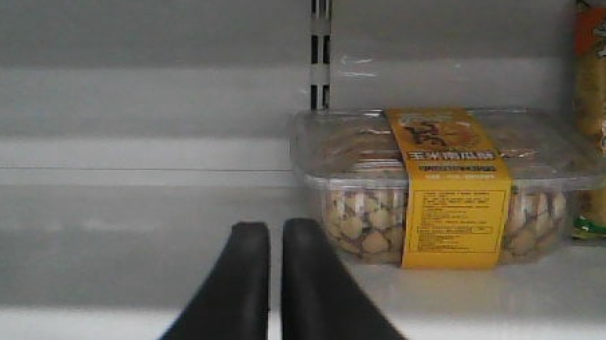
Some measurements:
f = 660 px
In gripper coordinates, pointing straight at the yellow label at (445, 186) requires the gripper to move down.
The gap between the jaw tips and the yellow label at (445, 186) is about 38.4 centimetres.
